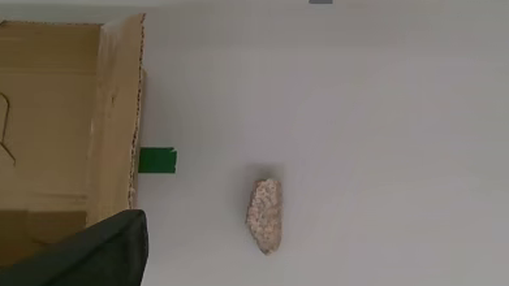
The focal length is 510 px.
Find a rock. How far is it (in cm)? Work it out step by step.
Position in the image: (264, 204)
Endpoints: (264, 180), (264, 252)
Apparent span = 252 - 180 = 72 px
True span: about 6.7 cm
Depth = focal length * true span / apparent span = 510 * 6.7 / 72 = 47.5 cm
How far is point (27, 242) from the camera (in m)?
0.47
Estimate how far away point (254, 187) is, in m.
0.48
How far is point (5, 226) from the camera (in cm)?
47.6
